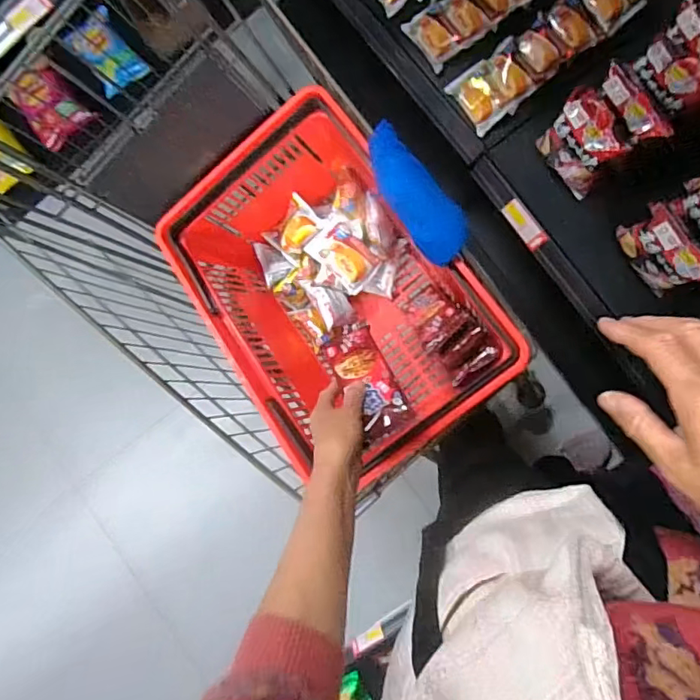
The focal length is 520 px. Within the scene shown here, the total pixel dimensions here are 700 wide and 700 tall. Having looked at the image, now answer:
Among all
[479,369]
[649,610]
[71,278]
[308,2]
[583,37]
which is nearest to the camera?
[649,610]

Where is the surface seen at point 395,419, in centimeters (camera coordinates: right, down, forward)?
(7.5, 11.1, 85.8)

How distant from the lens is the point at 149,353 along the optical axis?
0.72m

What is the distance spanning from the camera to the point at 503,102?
0.84m

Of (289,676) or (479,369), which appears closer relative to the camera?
(289,676)

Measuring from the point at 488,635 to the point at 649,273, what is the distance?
2.399ft

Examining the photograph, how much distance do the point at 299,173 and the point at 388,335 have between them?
29.9 cm

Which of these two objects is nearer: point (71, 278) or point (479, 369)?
point (479, 369)

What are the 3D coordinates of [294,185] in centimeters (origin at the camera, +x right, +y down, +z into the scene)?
(-8.7, -26.0, 82.0)

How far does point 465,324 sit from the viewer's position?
0.68 m

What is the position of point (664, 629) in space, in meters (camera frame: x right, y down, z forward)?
(0.162, 0.143, 0.269)

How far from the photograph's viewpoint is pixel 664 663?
0.834 ft

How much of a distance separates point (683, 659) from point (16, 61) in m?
1.52

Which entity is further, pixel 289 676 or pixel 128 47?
pixel 128 47

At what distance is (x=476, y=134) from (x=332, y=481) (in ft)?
2.18

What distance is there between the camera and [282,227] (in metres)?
0.85

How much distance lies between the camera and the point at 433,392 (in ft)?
2.82

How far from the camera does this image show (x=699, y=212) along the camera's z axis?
0.72 meters

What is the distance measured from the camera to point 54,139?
51.61 inches

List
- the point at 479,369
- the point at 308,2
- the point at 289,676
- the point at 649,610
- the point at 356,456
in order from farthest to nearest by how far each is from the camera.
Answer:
the point at 308,2, the point at 479,369, the point at 356,456, the point at 289,676, the point at 649,610

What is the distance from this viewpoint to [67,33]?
1206mm

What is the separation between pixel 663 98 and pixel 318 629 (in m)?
0.81

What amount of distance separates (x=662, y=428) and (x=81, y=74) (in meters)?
1.48
